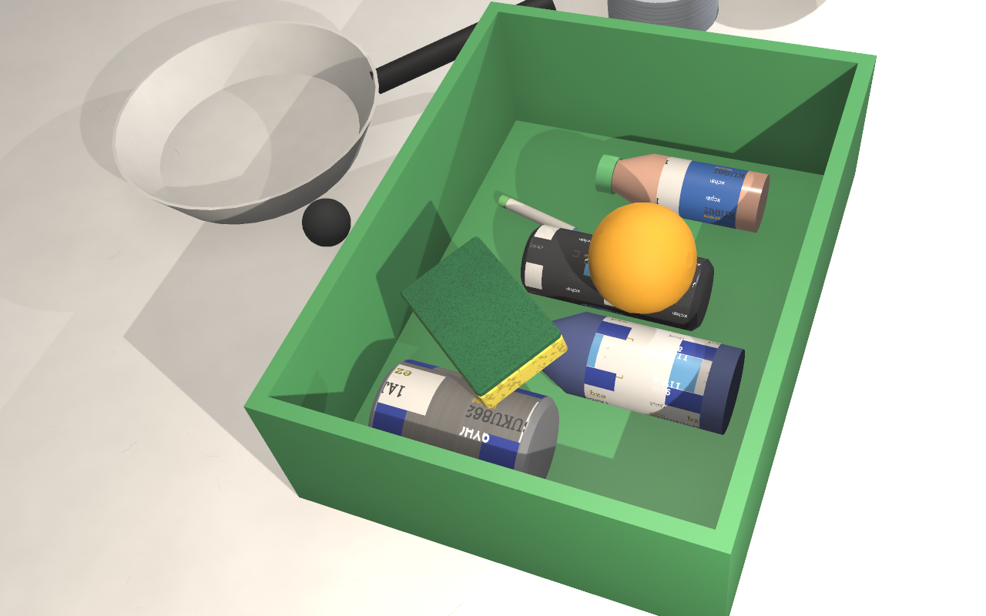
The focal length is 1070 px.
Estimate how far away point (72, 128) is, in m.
1.025
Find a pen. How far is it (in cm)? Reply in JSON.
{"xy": [531, 213], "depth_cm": 85.8}
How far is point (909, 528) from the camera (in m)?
0.669
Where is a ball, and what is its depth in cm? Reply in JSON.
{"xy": [326, 222], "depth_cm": 85.4}
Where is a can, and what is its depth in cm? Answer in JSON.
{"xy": [466, 419], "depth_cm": 67.4}
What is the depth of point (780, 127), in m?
0.830
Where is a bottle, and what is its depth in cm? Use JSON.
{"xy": [689, 189], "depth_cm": 80.9}
